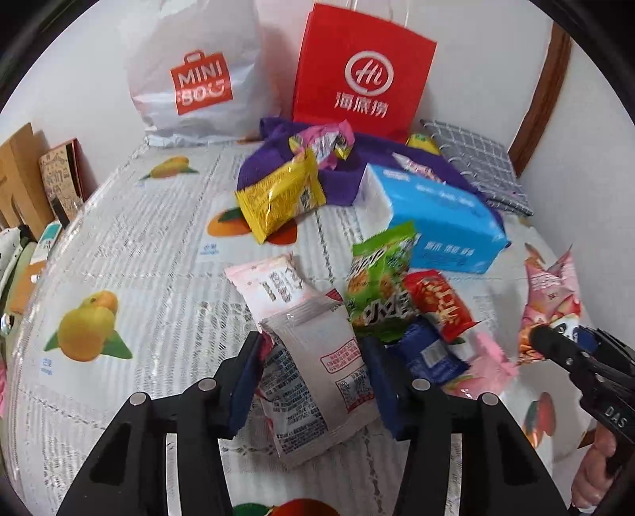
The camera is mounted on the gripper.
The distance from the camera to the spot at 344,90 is 32.4 centimeters.
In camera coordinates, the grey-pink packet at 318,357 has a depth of 10.3 centimeters.
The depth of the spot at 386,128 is 38.0 centimeters.
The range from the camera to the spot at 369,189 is 21.7 centimeters.
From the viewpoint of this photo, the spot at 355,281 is 15.6 centimeters away.
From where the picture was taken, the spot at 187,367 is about 12.4 centimeters away.
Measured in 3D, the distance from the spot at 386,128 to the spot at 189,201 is 36.4 centimeters.
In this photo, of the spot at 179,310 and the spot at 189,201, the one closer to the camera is the spot at 179,310.
